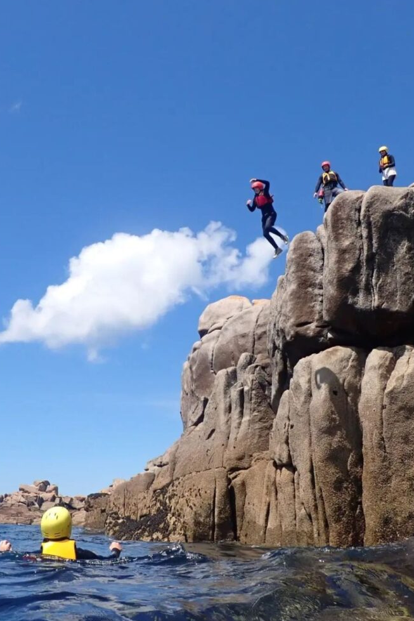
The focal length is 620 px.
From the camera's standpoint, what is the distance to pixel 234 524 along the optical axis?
1835 centimetres

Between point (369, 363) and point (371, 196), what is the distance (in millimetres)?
4165

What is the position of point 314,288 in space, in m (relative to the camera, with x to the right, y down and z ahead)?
(2.95, -0.61, 16.83)

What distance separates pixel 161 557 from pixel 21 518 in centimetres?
4400

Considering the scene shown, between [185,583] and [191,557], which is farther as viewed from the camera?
[191,557]

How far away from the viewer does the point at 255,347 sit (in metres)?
26.8

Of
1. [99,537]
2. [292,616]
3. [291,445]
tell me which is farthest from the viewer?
[99,537]

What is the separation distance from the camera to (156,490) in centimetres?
2321

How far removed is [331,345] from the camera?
645 inches

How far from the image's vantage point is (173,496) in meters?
21.2

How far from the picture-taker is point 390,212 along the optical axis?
1517cm

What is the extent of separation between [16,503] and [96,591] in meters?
51.6

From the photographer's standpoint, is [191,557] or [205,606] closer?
[205,606]

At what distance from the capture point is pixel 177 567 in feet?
39.6

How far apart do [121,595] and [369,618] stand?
344cm

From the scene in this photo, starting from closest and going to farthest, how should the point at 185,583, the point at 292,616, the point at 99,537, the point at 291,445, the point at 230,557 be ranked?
the point at 292,616
the point at 185,583
the point at 230,557
the point at 291,445
the point at 99,537

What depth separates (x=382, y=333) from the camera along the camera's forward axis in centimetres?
1556

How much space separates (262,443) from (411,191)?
9.04m

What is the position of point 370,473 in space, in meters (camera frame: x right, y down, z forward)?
(3.69, 3.68, 13.91)

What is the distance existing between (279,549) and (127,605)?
24.2ft

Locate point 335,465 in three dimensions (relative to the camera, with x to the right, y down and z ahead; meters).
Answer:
(3.00, 3.61, 14.37)

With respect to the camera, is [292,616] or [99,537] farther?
[99,537]

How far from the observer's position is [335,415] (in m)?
14.6
